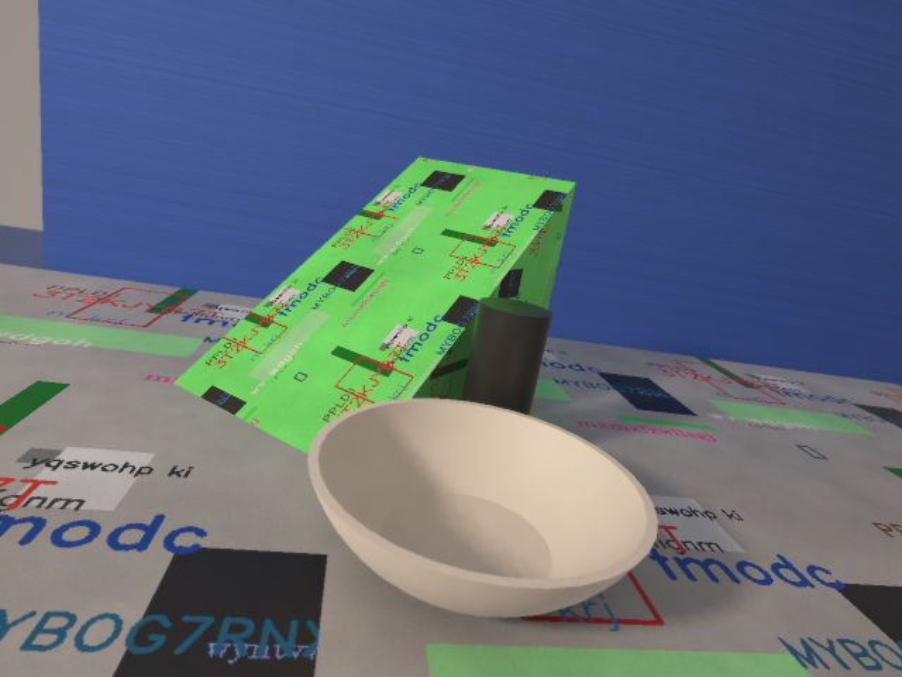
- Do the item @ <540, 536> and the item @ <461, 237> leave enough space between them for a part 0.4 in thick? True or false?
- true
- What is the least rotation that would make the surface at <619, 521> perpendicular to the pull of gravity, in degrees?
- 59°
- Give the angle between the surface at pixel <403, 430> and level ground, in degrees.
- 59°
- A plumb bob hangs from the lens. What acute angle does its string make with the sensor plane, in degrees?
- 15°
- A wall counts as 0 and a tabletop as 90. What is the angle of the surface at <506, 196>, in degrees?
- 54°
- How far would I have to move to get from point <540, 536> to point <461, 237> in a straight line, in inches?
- 6.7 in
